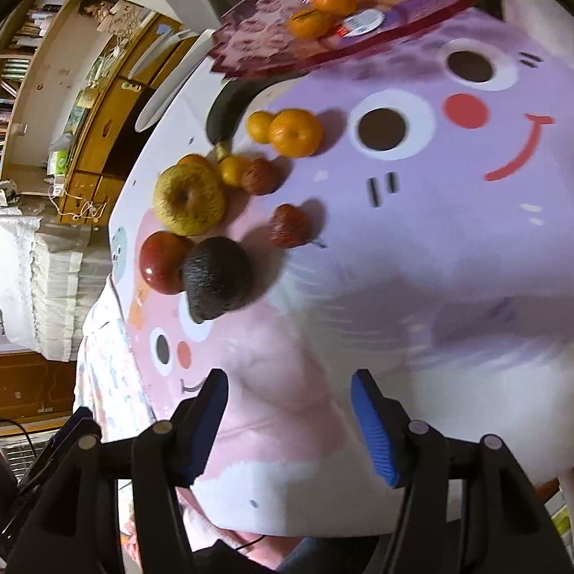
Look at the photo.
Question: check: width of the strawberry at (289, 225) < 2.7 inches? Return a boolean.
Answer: true

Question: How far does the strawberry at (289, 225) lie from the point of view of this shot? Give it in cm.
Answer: 18.1 centimetres

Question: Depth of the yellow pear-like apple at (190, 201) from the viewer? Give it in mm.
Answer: 210 millimetres

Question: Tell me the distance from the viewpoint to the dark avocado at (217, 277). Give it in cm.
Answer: 19.9 centimetres

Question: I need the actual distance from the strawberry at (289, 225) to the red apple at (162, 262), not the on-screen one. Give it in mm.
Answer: 130 millimetres

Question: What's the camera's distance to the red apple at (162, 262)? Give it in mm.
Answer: 232 millimetres

